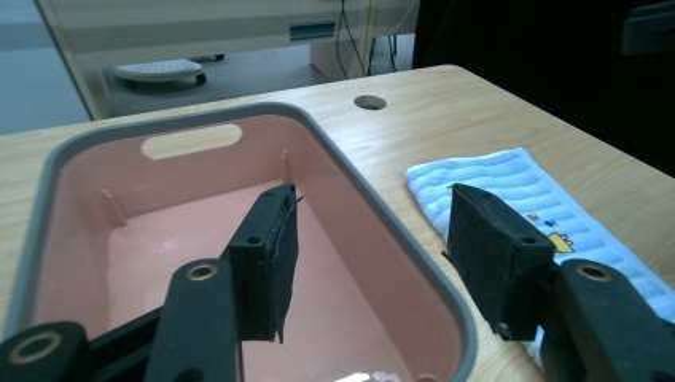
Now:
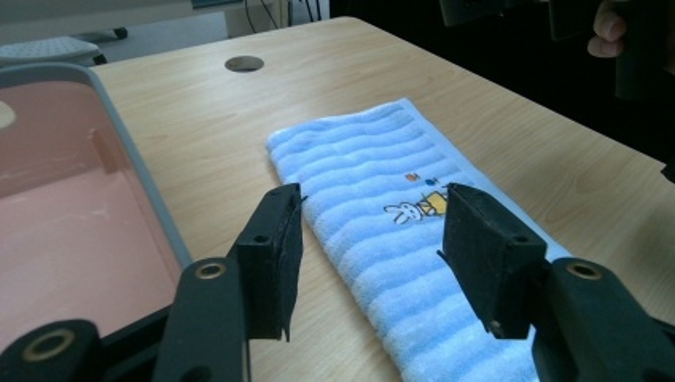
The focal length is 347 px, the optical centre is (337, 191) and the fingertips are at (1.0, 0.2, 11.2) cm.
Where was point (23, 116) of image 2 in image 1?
[245, 137]
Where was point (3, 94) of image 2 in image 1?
[240, 122]
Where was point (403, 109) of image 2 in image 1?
[519, 156]
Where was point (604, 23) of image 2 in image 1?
out of view
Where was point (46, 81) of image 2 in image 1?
[268, 115]
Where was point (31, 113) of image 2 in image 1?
[250, 136]
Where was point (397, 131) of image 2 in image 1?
[515, 175]
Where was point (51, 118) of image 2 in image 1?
[261, 140]
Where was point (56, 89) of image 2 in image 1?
[272, 121]
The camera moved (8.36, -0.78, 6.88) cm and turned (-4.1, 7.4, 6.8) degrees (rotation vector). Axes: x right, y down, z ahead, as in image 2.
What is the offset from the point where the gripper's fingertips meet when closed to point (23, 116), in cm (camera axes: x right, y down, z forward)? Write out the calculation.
Same point in image 1: (245, 137)
Lens distortion: small
Corrected for the turn = (245, 137) rotated by (4.1, -7.4, -6.8) degrees = (186, 123)
Disparity in x = 186 − 23 = 163 px
Pixels from centre = 186 − 337 = -151 px
Depth = (focal length × move right − pixels from centre × move ahead) ÷ disparity = (347 × 8.36 − (-151) × 6.88) ÷ 163 = (2900.92 − (-1038.88)) ÷ 163 = 3939.8 ÷ 163 = 24.2 cm
Right of the camera ≈ -22.2 cm
Down from the camera ≈ -5.2 cm
Offset = (right, down, depth) − fingertips = (-22.2, -5.2, 24.2) − (1.0, 0.2, 11.2) = (-23.2, -5.4, 13.0) cm
Is that point where the fingertips would close? no
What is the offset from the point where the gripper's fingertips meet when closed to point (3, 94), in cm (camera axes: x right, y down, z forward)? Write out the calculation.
Same point in image 1: (240, 122)
Lens distortion: small
Corrected for the turn = (240, 122) rotated by (4.1, -7.4, -6.8) degrees = (178, 107)
Disparity in x = 178 − 3 = 175 px
Pixels from centre = 178 − 337 = -159 px
Depth = (focal length × move right − pixels from centre × move ahead) ÷ disparity = (347 × 8.36 − (-159) × 6.88) ÷ 175 = (2900.92 − (-1093.92)) ÷ 175 = 3994.84 ÷ 175 = 22.8 cm
Right of the camera ≈ -22.1 cm
Down from the camera ≈ -6.4 cm
Offset = (right, down, depth) − fingertips = (-22.1, -6.4, 22.8) − (1.0, 0.2, 11.2) = (-23.1, -6.6, 11.6) cm
Is that point where the fingertips would close? no
